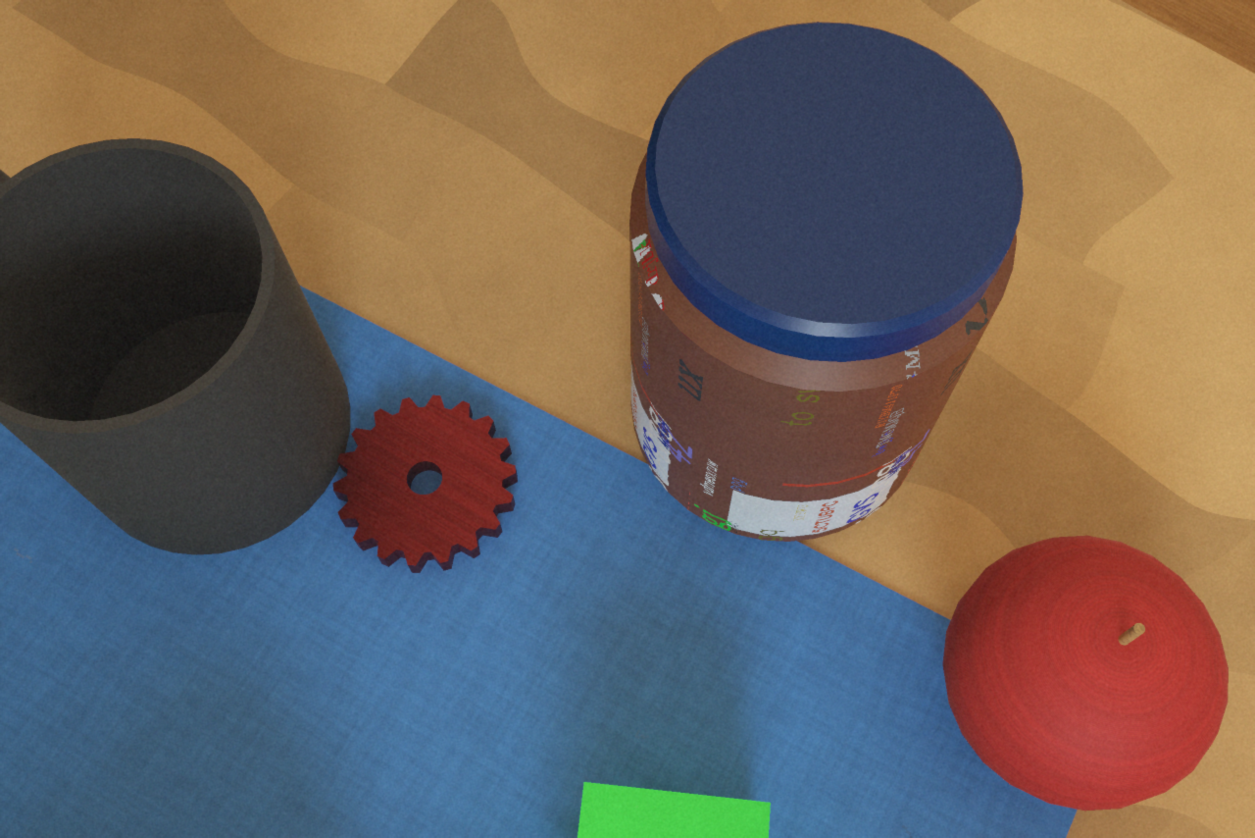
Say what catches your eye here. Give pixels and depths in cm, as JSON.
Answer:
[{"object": "gear", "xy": [437, 511], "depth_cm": 36.6}]

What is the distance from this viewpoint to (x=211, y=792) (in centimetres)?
34.2

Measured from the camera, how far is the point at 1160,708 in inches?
11.47

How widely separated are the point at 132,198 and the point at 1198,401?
0.312m

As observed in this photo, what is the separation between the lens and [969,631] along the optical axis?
31.4 centimetres

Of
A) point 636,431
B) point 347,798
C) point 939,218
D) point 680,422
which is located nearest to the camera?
point 939,218

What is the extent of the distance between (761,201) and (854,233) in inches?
0.80

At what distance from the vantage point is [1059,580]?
0.305m

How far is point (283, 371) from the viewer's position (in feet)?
1.051

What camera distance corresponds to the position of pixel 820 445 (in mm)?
299

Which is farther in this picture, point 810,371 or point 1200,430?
point 1200,430

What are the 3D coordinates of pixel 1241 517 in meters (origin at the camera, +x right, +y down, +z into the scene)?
(0.179, 0.029, 0.373)

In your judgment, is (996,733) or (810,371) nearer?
(810,371)

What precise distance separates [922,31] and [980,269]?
21.5 centimetres

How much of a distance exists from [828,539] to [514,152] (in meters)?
0.166

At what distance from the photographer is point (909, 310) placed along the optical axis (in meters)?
0.257

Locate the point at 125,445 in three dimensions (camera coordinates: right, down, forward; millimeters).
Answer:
(-116, 6, 297)

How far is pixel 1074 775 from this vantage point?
29.8 cm
